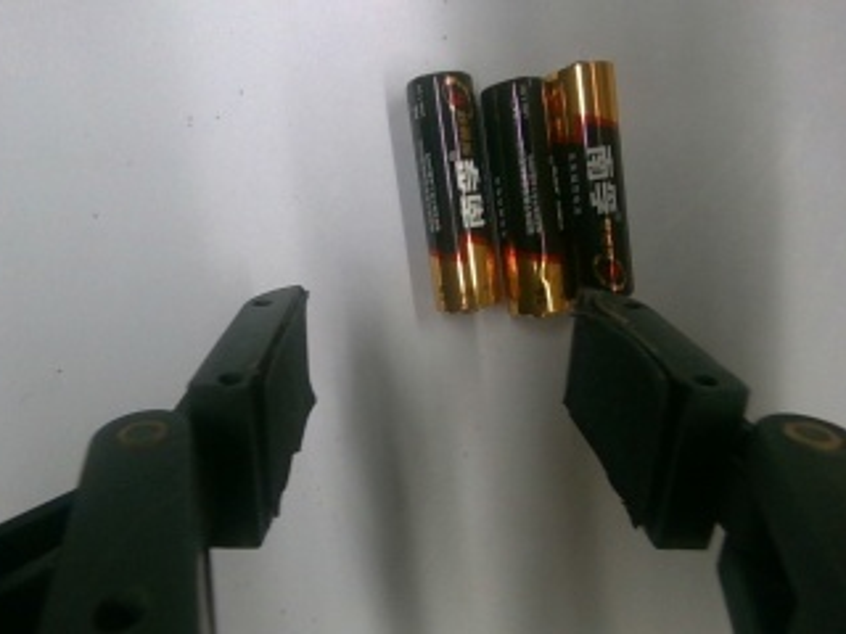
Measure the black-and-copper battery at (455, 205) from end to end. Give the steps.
Real size ≈ 5.0 cm
Edges: (438, 75), (470, 311)
Size in the image = √((470 - 438)² + (311 - 75)²) = 238 px
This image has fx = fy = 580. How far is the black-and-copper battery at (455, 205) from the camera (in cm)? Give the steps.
Depth = focal length · real size / size in the image = 580 · 5.0 / 238 = 12.2 cm
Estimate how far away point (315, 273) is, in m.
0.133
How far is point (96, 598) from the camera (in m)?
0.047
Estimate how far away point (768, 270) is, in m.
0.137
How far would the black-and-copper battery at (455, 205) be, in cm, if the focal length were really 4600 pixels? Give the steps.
Depth = focal length · real size / size in the image = 4600 · 5.0 / 238 = 96.6 cm
